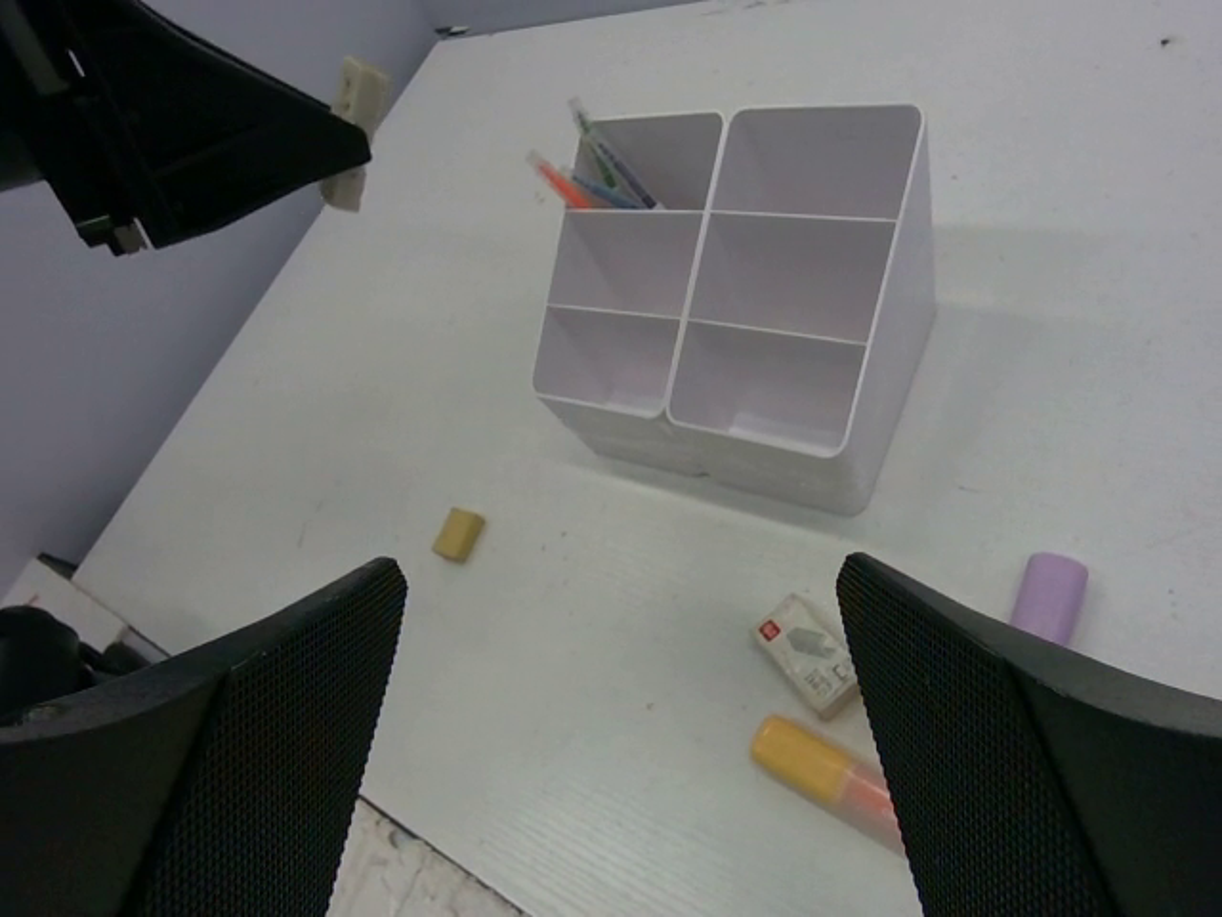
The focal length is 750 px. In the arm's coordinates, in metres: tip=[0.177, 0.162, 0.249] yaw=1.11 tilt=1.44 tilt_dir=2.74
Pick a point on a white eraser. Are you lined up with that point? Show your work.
White eraser: at (812, 658)
Spot straight below the gripper: (849, 755)
Gap right in the picture ≈ -0.010 m
Gap up in the picture ≈ 0.044 m
Picture right, in the arm's axes = (cos(yaw), sin(yaw)) = (cos(1.11), sin(1.11)) = (0.445, 0.896)
Picture up, in the arm's axes = (-sin(yaw), cos(yaw)) = (-0.896, 0.445)
Move = gap right × picture right + gap up × picture up = -0.010 × (0.445, 0.896) + 0.044 × (-0.896, 0.445) = (-0.044, 0.011) m
Target = tip + move = (0.177, 0.162) + (-0.044, 0.011) = (0.133, 0.173) m
Length of the move = √((-0.044)² + 0.011²) = 0.045 m
Lined up (within 0.02 m)? 0.045 ≥ 0.02, so no
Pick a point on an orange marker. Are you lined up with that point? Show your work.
Orange marker: at (812, 765)
Spot straight below the gripper: (849, 755)
Gap right in the picture ≈ -0.015 m
Gap up in the picture ≈ -0.003 m
Picture right, in the arm's axes = (cos(yaw), sin(yaw)) = (cos(1.11), sin(1.11)) = (0.445, 0.896)
Picture up, in the arm's axes = (-sin(yaw), cos(yaw)) = (-0.896, 0.445)
Move = gap right × picture right + gap up × picture up = -0.015 × (0.445, 0.896) + (-0.003) × (-0.896, 0.445) = (-0.004, -0.015) m
Target = tip + move = (0.177, 0.162) + (-0.004, -0.015) = (0.173, 0.147) m
Length of the move = √((-0.004)² + (-0.015)²) = 0.016 m
Lined up (within 0.02 m)? 0.016 < 0.02, so yes
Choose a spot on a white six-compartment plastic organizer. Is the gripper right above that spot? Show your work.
White six-compartment plastic organizer: at (736, 333)
Spot straight below the gripper: (849, 755)
Gap right in the picture ≈ -0.011 m
Gap up in the picture ≈ 0.184 m
Picture right, in the arm's axes = (cos(yaw), sin(yaw)) = (cos(1.11), sin(1.11)) = (0.445, 0.896)
Picture up, in the arm's axes = (-sin(yaw), cos(yaw)) = (-0.896, 0.445)
Move = gap right × picture right + gap up × picture up = -0.011 × (0.445, 0.896) + 0.184 × (-0.896, 0.445) = (-0.170, 0.072) m
Target = tip + move = (0.177, 0.162) + (-0.170, 0.072) = (0.007, 0.234) m
Length of the move = √((-0.170)² + 0.072²) = 0.185 m
Lined up (within 0.02 m)? 0.185 ≥ 0.02, so no
